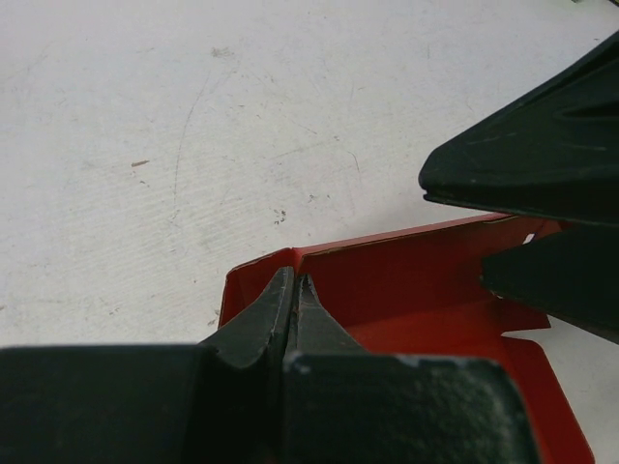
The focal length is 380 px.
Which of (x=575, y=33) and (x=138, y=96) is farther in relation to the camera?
(x=575, y=33)

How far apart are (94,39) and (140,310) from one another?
0.853 ft

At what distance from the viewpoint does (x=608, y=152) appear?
8.3 cm

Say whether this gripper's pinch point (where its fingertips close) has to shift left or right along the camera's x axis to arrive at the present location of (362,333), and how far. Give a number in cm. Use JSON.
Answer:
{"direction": "right", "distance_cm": 3.6}

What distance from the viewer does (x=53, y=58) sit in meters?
0.320

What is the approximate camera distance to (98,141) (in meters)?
0.282

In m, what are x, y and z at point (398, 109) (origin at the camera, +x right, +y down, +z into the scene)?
(0.074, -0.103, 0.308)

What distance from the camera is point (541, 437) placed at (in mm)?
197

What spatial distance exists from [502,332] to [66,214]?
0.287 m

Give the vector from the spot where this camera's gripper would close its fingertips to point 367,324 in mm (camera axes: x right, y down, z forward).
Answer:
(38, 32, 63)

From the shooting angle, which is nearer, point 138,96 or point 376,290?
point 376,290

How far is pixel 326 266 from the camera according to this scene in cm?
16.7

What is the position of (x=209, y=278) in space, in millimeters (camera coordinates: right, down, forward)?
(-61, 26, 236)

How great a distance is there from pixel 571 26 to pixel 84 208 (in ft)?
1.520

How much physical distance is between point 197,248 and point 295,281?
0.132 m

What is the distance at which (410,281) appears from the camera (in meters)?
0.196

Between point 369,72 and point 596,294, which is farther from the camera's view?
point 369,72

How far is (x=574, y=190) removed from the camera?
0.285 ft

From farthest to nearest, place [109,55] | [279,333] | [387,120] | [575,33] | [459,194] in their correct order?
[575,33] > [109,55] > [387,120] > [459,194] > [279,333]

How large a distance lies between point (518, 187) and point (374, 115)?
22.9cm

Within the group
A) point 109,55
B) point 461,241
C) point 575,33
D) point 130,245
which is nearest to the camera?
point 461,241

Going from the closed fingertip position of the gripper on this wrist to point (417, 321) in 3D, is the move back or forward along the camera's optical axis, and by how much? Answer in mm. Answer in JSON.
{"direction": "forward", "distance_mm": 66}

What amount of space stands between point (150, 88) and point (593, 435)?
0.379 m

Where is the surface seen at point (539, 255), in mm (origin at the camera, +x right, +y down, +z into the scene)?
(88, 7, 143)

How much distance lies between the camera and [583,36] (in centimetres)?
36.1

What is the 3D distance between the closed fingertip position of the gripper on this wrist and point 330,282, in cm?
3.3

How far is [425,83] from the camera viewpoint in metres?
0.324
